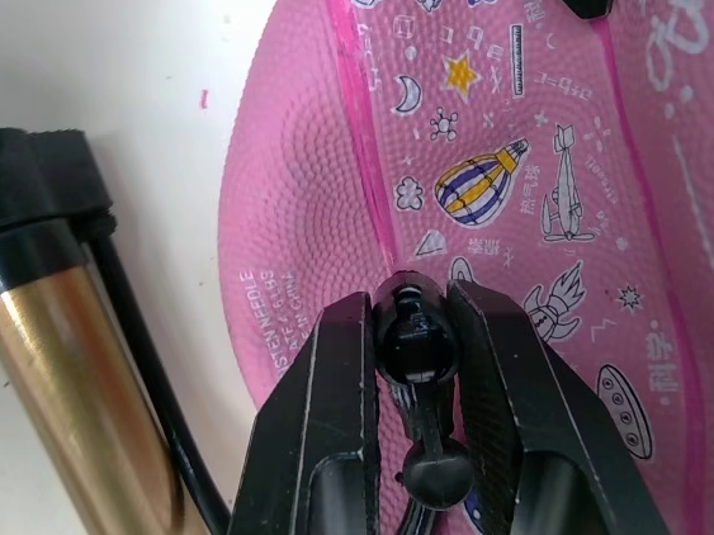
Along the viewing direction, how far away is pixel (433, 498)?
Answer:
Estimated at 8.9 cm.
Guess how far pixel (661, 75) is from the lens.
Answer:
Pixel (661, 75) sits about 8.3 cm away.
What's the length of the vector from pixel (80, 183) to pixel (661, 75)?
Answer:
About 15.1 cm.
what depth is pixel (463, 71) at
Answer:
Looks like 10.3 cm.
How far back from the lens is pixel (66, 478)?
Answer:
I'd estimate 14.0 cm.
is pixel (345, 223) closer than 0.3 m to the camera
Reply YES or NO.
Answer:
YES
